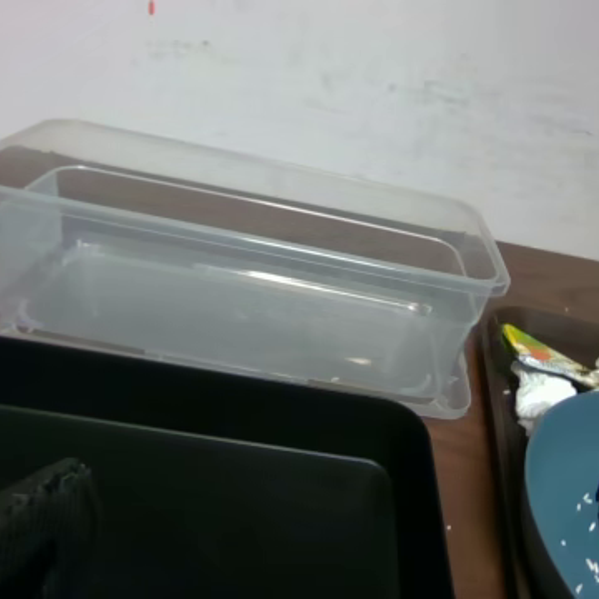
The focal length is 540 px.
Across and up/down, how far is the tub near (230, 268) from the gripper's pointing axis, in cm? left: 6.8 centimetres / down: 4.9 centimetres
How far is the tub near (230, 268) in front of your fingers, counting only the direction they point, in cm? 21.7 centimetres
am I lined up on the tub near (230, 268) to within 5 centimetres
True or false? false
